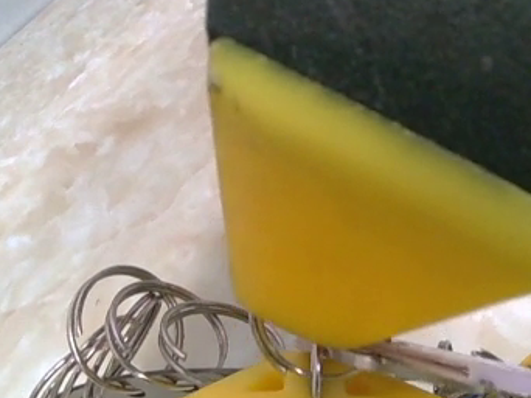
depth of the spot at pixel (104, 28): 51 cm.
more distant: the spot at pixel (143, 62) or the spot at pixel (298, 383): The spot at pixel (143, 62).
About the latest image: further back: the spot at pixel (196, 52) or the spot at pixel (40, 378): The spot at pixel (196, 52).
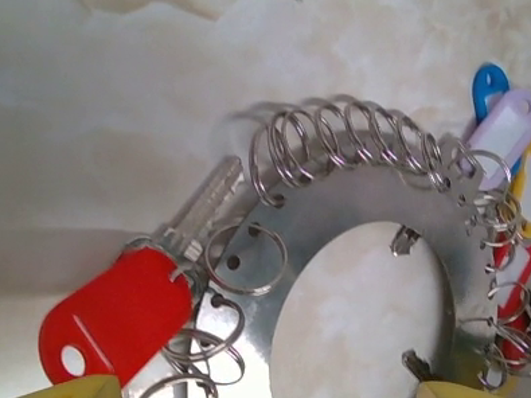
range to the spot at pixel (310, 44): 17 cm.
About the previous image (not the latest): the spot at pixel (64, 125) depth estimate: 44 cm.
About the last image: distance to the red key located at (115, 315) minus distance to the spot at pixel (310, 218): -6 cm.
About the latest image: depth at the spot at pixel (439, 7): 20 cm.
